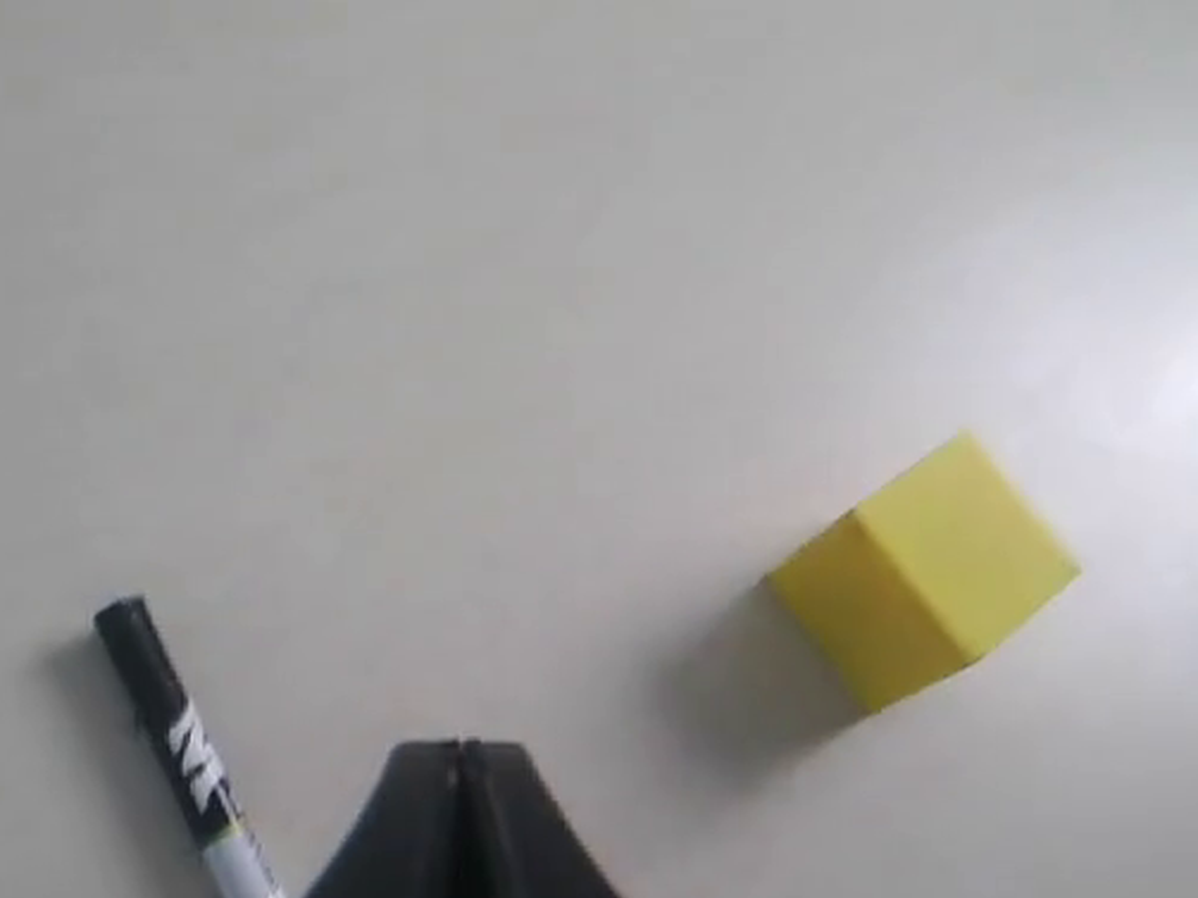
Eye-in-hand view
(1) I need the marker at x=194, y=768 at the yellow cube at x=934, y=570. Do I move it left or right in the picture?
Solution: Right
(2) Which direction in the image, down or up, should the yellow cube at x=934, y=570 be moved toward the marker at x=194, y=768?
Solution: Down
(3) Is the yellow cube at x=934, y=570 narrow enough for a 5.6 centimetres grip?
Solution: No
